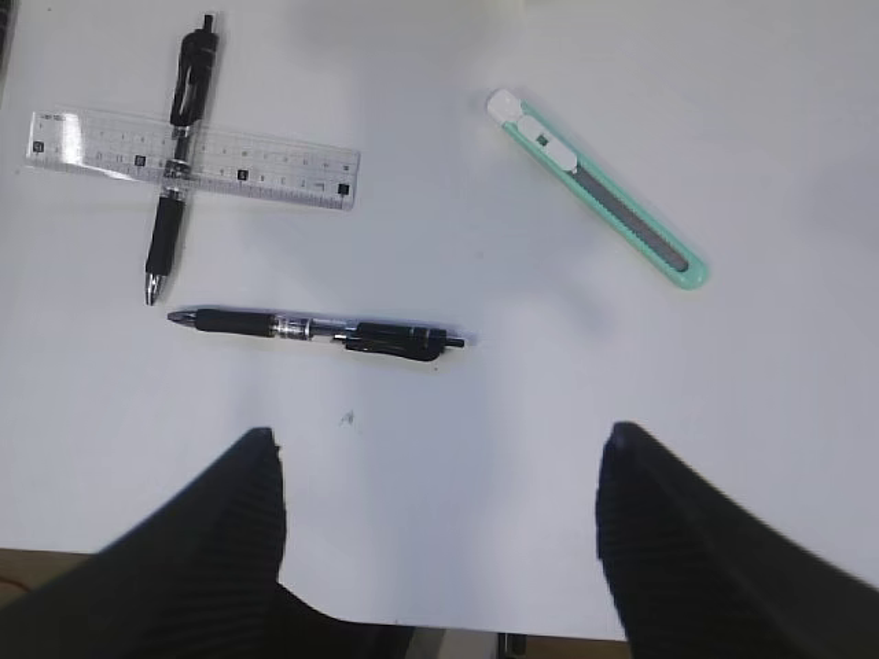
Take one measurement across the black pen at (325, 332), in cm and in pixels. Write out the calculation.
Real size ≈ 14.0 cm
Edges: (171, 314), (450, 347)
Apparent size = √((450 - 171)² + (347 - 314)²) = 281 px
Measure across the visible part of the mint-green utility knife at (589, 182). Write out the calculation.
Real size ≈ 12.8 cm
Edges: (492, 95), (701, 283)
Apparent size = √((701 - 492)² + (283 - 95)²) = 281 px
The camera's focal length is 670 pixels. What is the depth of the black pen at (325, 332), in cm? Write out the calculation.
Distance from the camera = focal length · real size / apparent size = 670 · 14.0 / 281 = 33.4 cm
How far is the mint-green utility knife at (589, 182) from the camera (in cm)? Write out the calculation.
Distance from the camera = focal length · real size / apparent size = 670 · 12.8 / 281 = 30.5 cm
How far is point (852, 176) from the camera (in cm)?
30.4
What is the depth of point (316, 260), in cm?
33.4
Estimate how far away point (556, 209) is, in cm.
32.0
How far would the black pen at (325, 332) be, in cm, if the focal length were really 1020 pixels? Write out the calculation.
Distance from the camera = focal length · real size / apparent size = 1020 · 14.0 / 281 = 50.8 cm
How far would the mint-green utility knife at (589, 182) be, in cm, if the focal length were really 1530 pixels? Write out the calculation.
Distance from the camera = focal length · real size / apparent size = 1530 · 12.8 / 281 = 69.7 cm
